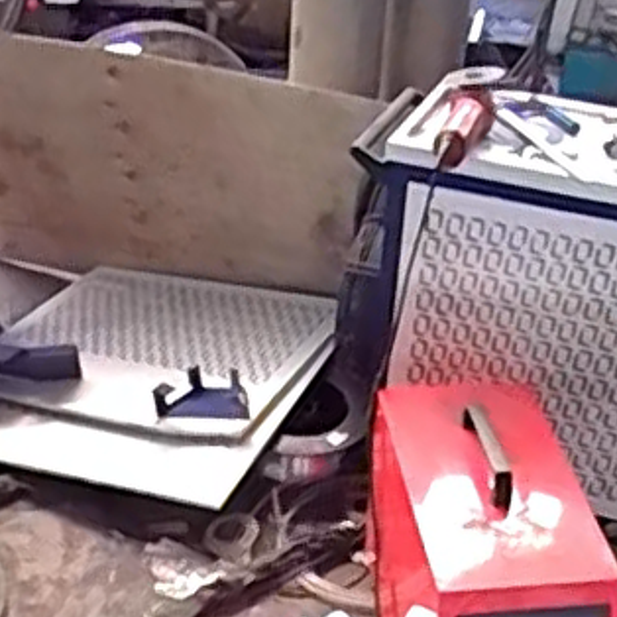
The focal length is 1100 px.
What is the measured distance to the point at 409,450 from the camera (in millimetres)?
1631

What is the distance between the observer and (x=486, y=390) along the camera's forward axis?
71.97 inches

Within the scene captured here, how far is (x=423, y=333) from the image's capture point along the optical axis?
1.90m

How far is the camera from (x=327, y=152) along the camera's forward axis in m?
2.20

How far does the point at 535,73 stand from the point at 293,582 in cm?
150.3

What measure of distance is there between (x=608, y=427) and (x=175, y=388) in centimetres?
80.3

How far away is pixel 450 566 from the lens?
1485mm

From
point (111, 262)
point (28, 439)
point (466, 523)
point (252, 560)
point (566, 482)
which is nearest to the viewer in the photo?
point (466, 523)

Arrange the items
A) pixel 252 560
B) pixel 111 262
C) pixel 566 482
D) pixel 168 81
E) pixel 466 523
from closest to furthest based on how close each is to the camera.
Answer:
pixel 466 523, pixel 566 482, pixel 252 560, pixel 168 81, pixel 111 262

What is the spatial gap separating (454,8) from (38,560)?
155.8 cm

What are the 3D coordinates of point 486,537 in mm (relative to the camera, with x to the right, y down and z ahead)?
(240, 309, 1465)

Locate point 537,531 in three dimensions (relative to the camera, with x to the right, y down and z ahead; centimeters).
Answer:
(31.7, 30.9, 150.3)

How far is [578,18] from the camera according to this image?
2.52m

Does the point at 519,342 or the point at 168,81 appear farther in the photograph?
the point at 168,81

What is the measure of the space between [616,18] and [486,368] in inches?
43.55

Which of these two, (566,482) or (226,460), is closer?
(566,482)

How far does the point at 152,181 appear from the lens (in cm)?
243.9

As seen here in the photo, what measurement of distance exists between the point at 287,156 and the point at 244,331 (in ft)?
1.27

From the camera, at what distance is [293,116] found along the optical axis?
2.23 metres

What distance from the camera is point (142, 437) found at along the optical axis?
2036mm

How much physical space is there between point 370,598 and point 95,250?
44.40 inches

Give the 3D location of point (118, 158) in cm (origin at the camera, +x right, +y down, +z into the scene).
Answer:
(-40.9, -32.3, 243.3)

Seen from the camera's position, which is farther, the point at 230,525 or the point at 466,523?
the point at 230,525
